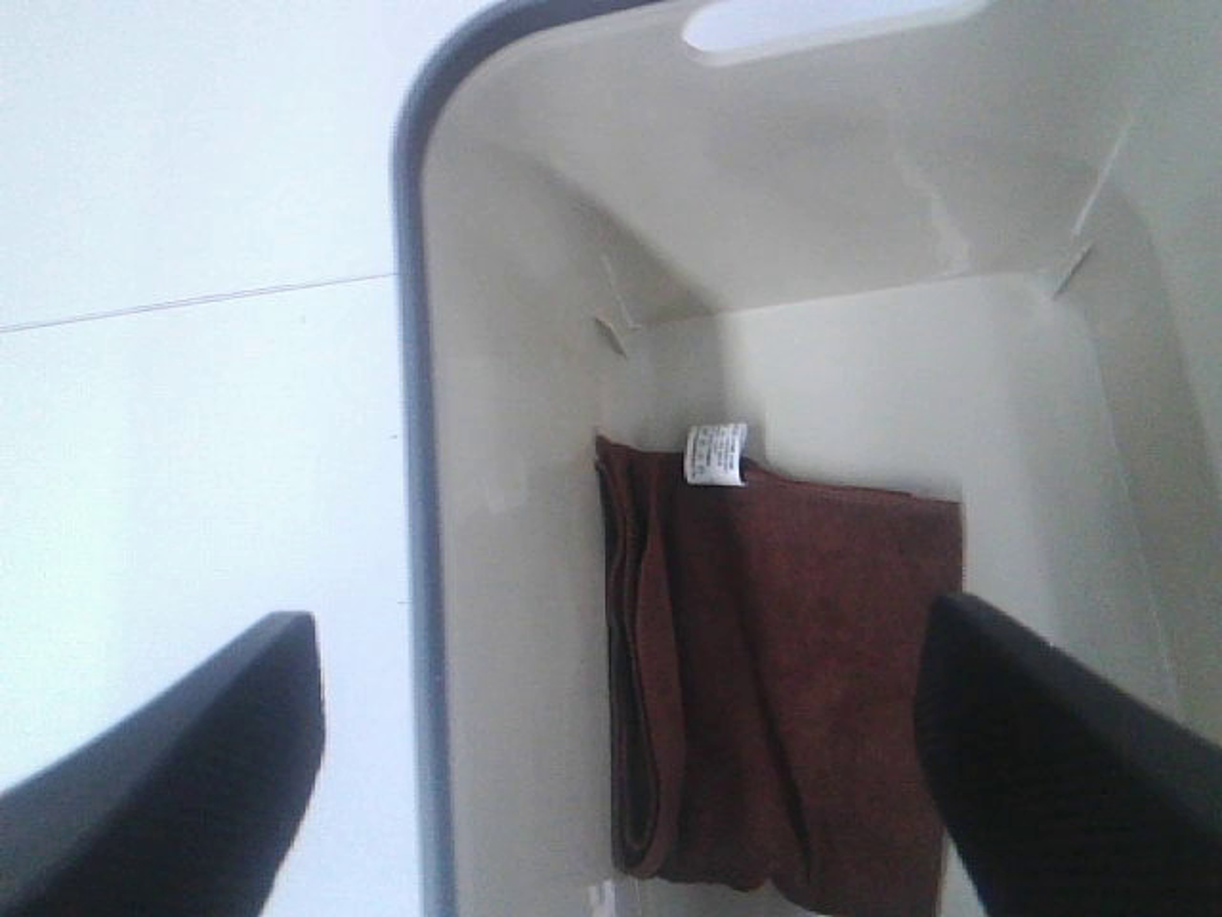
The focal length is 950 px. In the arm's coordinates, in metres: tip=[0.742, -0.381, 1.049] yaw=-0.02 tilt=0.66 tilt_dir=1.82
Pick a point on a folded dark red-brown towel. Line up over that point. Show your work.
Folded dark red-brown towel: pixel (783, 669)
Where the gripper would land: (735, 682)
Offset right in the image ≈ 0.019 m
Offset up in the image ≈ 0.005 m
Image right, in the arm's axes = (cos(yaw), sin(yaw)) = (cos(-0.02), sin(-0.02)) = (1.000, -0.020)
Image up, in the arm's axes = (-sin(yaw), cos(yaw)) = (0.020, 1.000)
Move = offset right * image right + offset up * image up = 0.019 * (1.000, -0.020) + 0.005 * (0.020, 1.000) = (0.019, 0.005) m
Goal = tip + move = (0.742, -0.381) + (0.019, 0.005) = (0.761, -0.376) m
Length of the move = sqrt(0.019^2 + 0.005^2) = 0.01965 m
Lined up already (within 0.02 m)? 0.01965 < 0.02, so yes
